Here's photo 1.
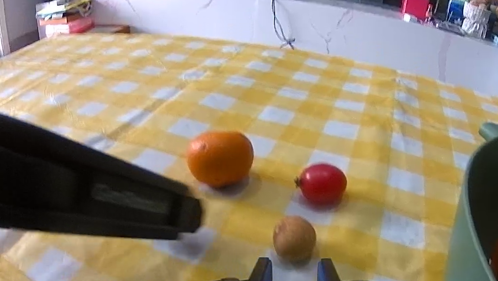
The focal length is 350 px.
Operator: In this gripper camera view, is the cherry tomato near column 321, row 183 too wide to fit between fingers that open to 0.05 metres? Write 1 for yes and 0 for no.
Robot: 0
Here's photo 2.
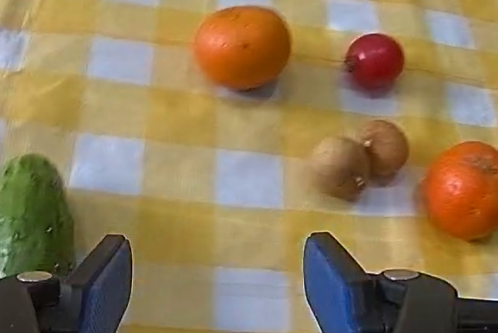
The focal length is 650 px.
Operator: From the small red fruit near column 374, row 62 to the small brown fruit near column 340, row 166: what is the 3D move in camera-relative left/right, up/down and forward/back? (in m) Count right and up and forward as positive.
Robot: (-0.026, -0.047, -0.046)
